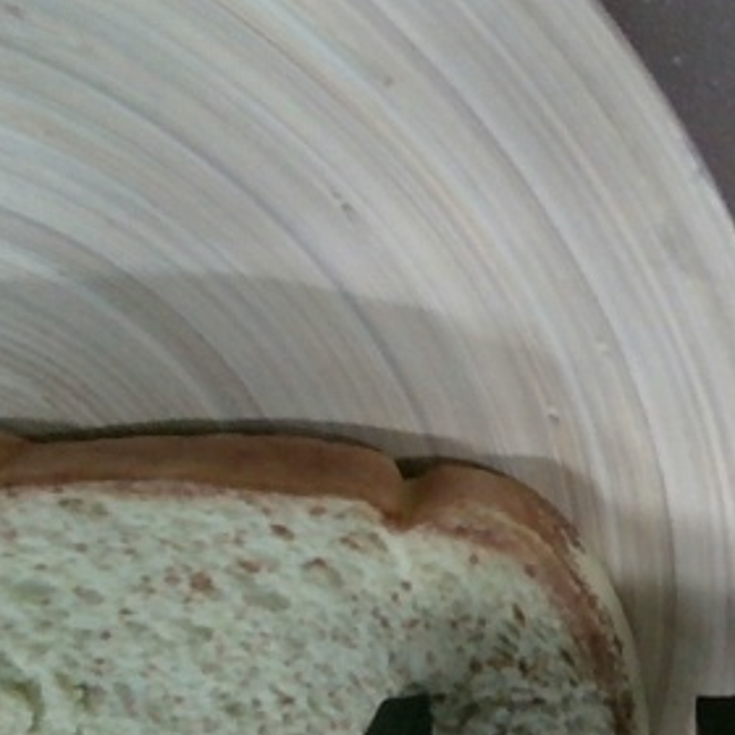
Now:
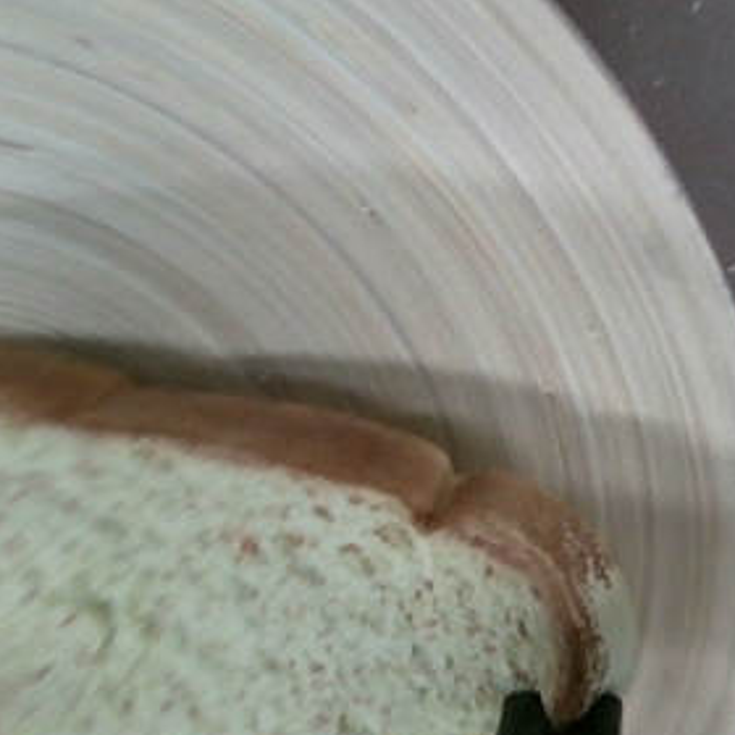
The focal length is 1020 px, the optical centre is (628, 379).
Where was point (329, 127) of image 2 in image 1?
[294, 105]
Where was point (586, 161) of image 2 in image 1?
[592, 137]
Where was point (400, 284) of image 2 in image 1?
[379, 290]
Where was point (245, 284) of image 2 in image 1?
[204, 292]
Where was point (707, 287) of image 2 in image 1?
out of view
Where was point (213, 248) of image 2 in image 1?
[168, 250]
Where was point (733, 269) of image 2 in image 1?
out of view
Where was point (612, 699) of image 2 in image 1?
on the gripper
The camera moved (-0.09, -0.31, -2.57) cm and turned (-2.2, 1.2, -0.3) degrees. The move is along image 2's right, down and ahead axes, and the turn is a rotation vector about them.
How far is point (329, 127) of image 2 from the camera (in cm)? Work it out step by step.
In image 1: (294, 105)
Lens distortion: small
With the camera's turn undone = (294, 105) rotated by (2.2, -1.2, 0.3) degrees = (268, 59)
Disparity in y = 59 - 127 = -68 px
Pixels from centre = 59 - 379 = -320 px
Depth = (focal length * move down - pixels from centre * move ahead) / disparity = (1020 * (-0.31) - (-320) * (-2.57)) / (-68) = (-316.2 - 822.4) / (-68) = -1138.6 / (-68) = 16.7 cm
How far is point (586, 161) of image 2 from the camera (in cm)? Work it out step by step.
In image 1: (592, 137)
Lens distortion: small
With the camera's turn undone = (592, 137) rotated by (2.2, -1.2, 0.3) degrees = (572, 95)
Disparity in y = 95 - 161 = -66 px
Pixels from centre = 95 - 379 = -284 px
Depth = (focal length * move down - pixels from centre * move ahead) / disparity = (1020 * (-0.31) - (-284) * (-2.57)) / (-66) = (-316.2 - 729.88) / (-66) = -1046.08 / (-66) = 15.8 cm
